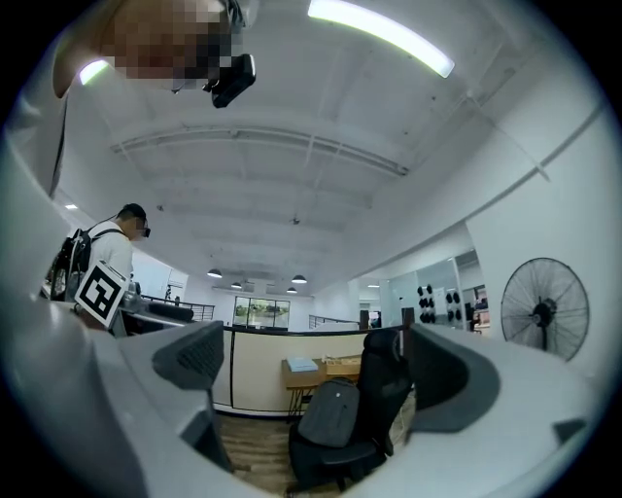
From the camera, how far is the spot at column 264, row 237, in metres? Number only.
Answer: 4.768
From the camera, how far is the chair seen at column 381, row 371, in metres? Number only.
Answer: 0.681
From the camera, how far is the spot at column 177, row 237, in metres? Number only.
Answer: 4.294
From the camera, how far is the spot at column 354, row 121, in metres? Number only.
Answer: 1.514
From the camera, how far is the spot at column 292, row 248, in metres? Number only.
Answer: 5.414
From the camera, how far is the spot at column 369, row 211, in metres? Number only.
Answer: 3.208
